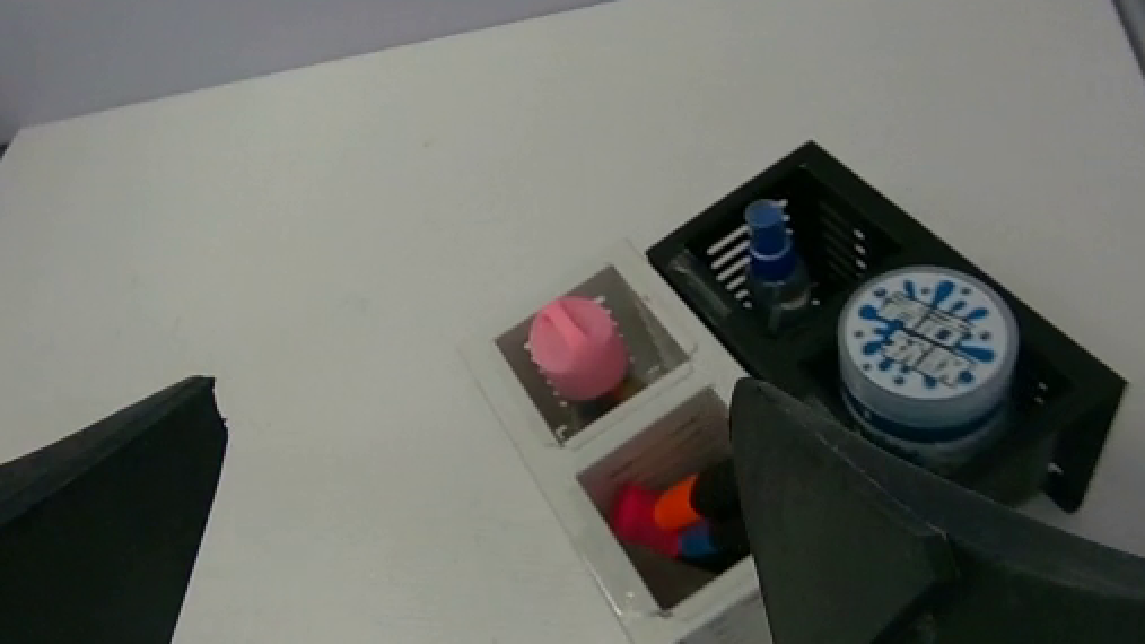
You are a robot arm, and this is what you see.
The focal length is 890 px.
Give me the range from the camera to the blue tub. Answer in meters.
=> 0.340 metres
Give me the range from the camera to the tiny bottle. Answer in meters.
=> 0.415 metres
Give me the range from the camera to the pink-capped tube. Answer in meters.
=> 0.408 metres
Give me the range from the camera to the highlighters. Answer in meters.
=> 0.394 metres
Planning a pinch grasp: is the pink-capped tube narrower than the 0.06 metres finger gap?
=> yes
